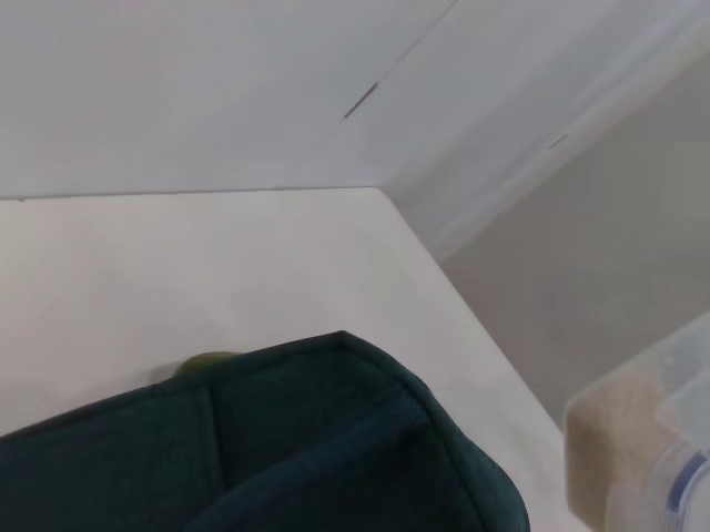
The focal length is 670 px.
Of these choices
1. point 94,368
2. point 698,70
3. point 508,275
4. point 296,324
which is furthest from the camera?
point 508,275

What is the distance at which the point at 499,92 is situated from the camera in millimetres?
818

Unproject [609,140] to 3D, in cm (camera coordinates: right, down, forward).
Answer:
(62.0, -30.7, 161.8)

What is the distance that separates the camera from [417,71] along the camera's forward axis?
626 millimetres

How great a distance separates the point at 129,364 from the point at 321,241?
0.297 metres

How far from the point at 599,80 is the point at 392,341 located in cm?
64.5

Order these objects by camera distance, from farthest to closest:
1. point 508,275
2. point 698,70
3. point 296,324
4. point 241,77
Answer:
point 508,275 > point 698,70 > point 296,324 > point 241,77

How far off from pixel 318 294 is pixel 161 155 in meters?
0.199

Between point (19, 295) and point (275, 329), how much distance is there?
20.2 cm

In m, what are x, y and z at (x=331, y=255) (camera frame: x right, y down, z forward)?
(-0.017, -0.014, 0.678)

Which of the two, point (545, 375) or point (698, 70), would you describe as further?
point (545, 375)

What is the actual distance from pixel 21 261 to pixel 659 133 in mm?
1507

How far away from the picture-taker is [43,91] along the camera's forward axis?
1.204 feet

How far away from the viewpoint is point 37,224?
1.429 feet

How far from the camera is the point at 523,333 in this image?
181.1cm

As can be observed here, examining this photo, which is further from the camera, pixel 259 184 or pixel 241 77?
pixel 259 184

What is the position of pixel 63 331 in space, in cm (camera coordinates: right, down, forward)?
(-16.7, 3.7, 40.1)

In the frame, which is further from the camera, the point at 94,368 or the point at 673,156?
the point at 673,156

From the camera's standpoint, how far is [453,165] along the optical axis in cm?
99.1

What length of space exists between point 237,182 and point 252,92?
12.9cm

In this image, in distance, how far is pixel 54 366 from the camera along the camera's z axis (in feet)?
1.254

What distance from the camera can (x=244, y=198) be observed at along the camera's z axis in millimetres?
626

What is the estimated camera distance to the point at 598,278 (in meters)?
1.697
